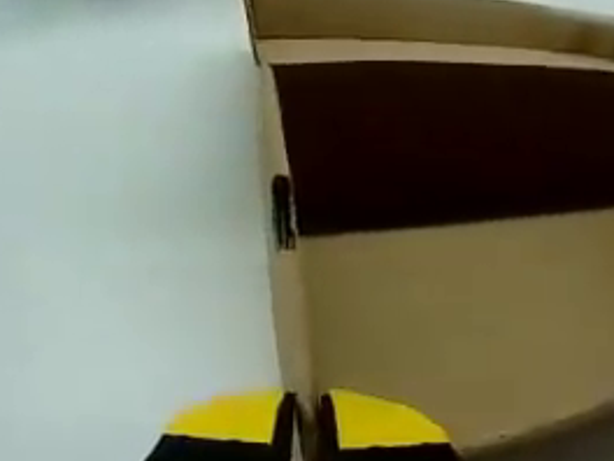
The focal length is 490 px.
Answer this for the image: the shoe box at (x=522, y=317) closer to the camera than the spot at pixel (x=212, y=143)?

yes

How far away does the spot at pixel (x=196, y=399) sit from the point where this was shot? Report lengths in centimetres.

20.1 cm

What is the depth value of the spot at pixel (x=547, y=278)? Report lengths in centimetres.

23.5 cm

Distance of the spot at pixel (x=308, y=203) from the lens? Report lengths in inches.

9.5 in

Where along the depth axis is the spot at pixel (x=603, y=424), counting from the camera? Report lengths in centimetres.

19.4 cm

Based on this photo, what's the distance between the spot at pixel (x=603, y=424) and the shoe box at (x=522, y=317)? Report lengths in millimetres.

72 mm

